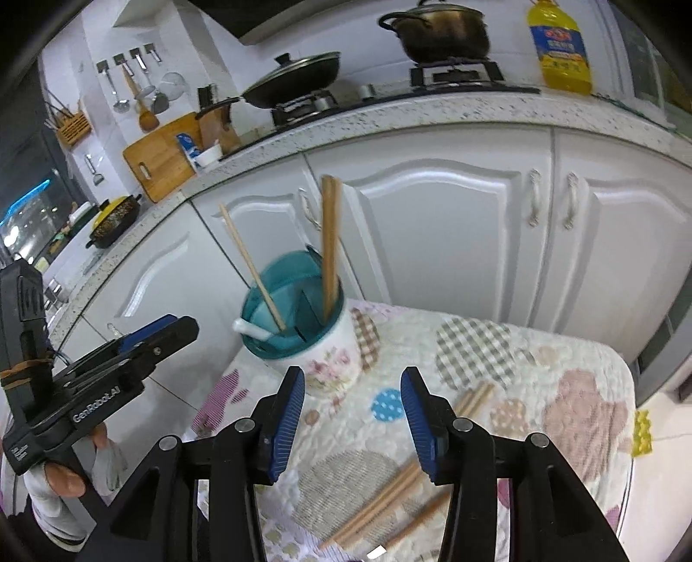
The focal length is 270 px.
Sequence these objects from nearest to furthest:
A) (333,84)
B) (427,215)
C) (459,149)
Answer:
(459,149) < (427,215) < (333,84)

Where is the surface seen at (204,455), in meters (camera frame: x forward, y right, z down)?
(0.068, -0.047, 0.049)

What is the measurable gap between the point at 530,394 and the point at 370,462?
0.189m

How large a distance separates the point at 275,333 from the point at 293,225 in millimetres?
379

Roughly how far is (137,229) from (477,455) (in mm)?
777

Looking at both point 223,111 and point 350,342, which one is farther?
point 223,111

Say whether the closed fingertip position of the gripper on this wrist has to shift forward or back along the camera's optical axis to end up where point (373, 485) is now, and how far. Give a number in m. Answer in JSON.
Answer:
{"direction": "forward", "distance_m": 0.099}

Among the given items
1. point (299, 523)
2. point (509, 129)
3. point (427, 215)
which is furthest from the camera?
point (427, 215)

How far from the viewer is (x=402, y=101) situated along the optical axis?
30.5 centimetres

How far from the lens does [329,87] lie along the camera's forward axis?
0.747 metres

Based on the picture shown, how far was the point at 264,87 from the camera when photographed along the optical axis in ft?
1.648

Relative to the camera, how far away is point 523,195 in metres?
0.348

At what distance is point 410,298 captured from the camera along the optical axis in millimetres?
659

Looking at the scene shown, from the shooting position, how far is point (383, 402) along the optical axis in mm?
293

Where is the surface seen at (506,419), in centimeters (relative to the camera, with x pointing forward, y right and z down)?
(22.8, 16.6, 11.9)

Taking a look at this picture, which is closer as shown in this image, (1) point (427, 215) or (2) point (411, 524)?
(2) point (411, 524)

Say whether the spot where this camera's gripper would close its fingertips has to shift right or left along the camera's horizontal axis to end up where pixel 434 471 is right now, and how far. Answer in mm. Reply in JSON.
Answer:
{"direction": "right", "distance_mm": 26}

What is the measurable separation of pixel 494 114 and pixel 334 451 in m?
0.479

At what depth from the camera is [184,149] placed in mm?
771

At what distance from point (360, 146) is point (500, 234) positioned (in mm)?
298

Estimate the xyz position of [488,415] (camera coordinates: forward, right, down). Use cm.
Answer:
(23.9, 14.9, 11.6)

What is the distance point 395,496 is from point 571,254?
1.662 feet

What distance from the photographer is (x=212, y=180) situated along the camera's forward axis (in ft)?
1.779

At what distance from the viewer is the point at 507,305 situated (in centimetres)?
54.5

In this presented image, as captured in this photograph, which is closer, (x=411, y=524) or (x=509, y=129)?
(x=411, y=524)

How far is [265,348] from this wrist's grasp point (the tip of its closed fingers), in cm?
16.8

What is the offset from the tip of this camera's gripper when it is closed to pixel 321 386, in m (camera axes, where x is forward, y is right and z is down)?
(0.160, -0.031, 0.053)
